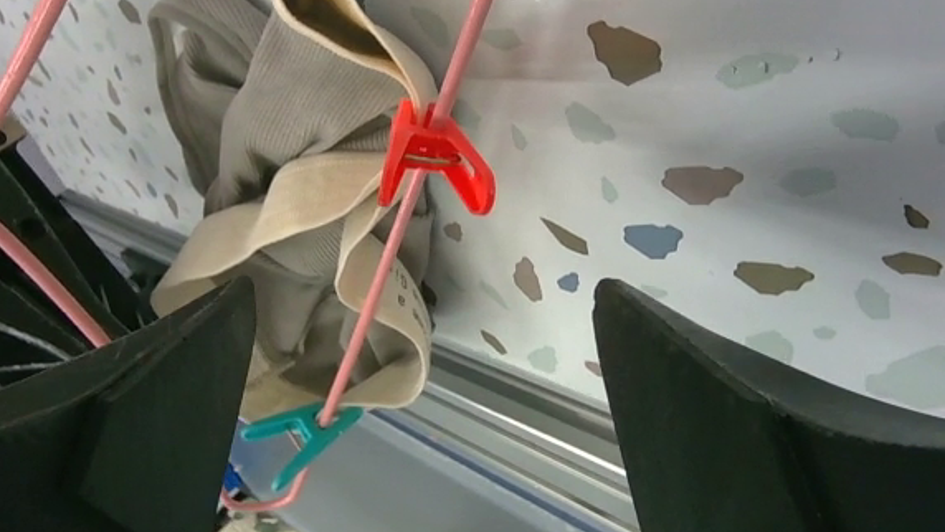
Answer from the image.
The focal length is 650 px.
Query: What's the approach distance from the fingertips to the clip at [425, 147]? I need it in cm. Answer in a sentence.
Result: The clip at [425, 147] is 3.5 cm ahead.
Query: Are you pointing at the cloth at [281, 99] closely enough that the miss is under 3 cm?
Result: No
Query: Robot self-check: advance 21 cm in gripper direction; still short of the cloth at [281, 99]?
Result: No
